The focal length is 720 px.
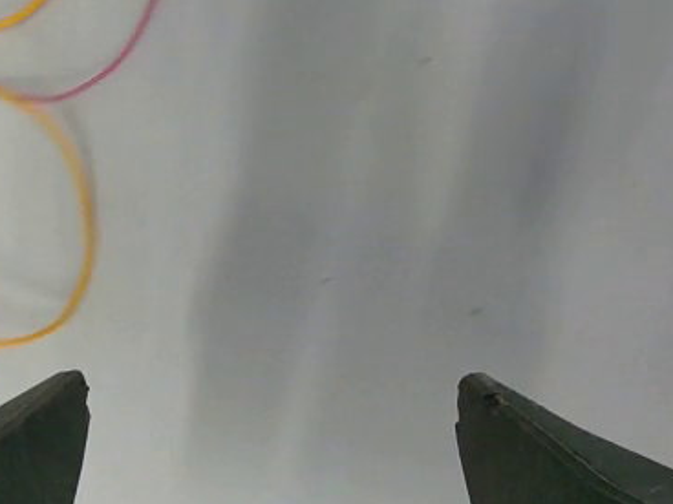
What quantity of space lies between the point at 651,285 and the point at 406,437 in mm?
72

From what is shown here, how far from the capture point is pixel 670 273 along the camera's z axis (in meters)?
0.18

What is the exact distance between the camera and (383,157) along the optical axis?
0.18 meters

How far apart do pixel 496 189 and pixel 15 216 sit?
0.14 meters

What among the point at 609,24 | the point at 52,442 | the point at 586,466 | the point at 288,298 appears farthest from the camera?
the point at 288,298

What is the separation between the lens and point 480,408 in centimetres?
13.4

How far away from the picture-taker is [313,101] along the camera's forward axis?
186 millimetres

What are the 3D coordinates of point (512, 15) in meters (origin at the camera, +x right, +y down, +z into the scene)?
(0.041, -0.055, 0.175)

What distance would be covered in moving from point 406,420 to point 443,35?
3.87 inches

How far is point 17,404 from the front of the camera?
0.12m

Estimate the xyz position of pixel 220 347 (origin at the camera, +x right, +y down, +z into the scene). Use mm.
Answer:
(-33, 27, 199)

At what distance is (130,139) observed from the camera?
0.643ft

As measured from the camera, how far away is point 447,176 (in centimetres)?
18.2

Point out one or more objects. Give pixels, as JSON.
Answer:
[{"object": "yellow-orange strand", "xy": [30, 335]}]

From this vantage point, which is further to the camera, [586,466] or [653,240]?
[653,240]

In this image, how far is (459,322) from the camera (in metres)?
0.19

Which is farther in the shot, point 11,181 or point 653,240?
point 11,181

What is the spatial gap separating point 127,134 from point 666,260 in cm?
14.1
